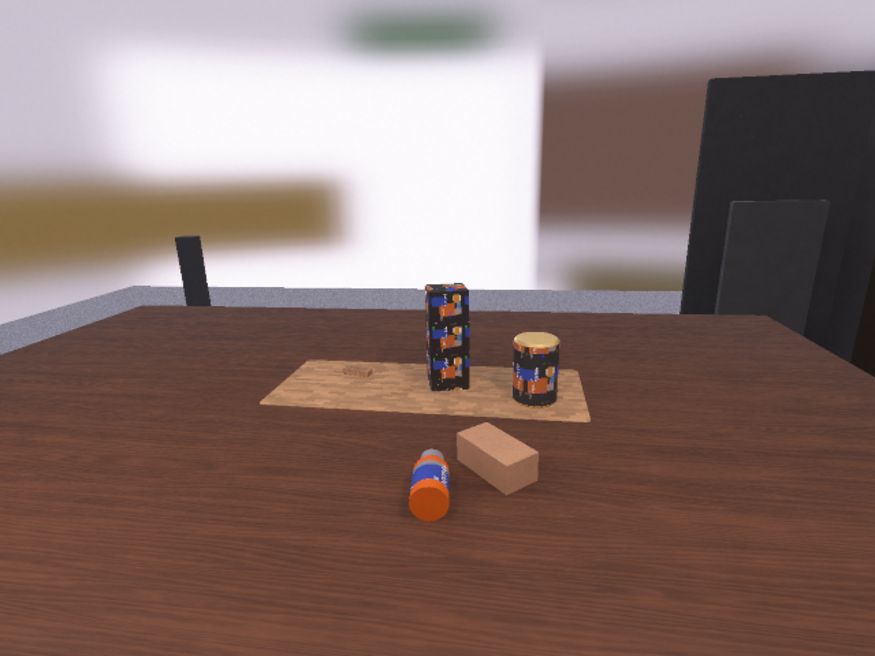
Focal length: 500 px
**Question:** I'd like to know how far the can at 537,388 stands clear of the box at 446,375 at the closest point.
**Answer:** approximately 3.2 inches

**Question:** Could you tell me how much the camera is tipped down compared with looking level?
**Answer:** approximately 17°

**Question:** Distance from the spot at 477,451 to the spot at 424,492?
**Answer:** approximately 4.3 inches

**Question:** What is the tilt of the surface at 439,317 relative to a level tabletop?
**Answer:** approximately 90°

